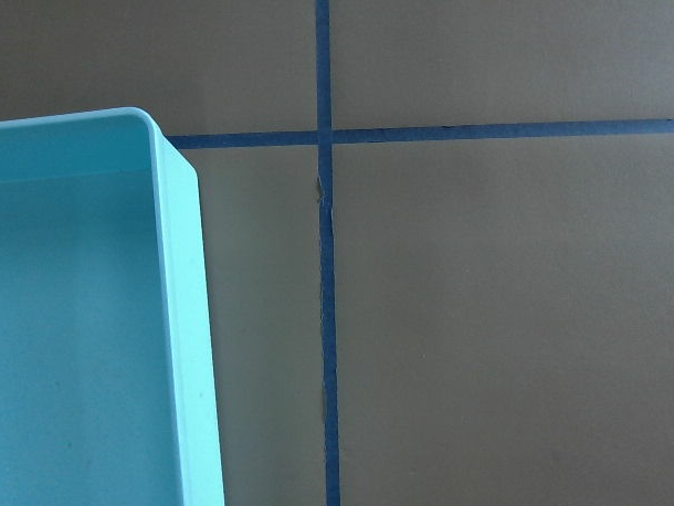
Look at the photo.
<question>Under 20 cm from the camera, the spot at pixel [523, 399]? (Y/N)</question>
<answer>N</answer>
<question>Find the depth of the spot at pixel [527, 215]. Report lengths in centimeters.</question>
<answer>36.6 cm</answer>
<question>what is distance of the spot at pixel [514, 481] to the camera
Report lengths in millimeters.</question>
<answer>363 mm</answer>
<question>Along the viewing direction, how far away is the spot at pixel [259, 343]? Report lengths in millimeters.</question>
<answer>371 mm</answer>
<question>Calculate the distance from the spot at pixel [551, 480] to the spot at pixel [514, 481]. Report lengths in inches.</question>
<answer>1.0 in</answer>
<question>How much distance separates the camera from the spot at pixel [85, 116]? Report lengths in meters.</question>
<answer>0.272 m</answer>
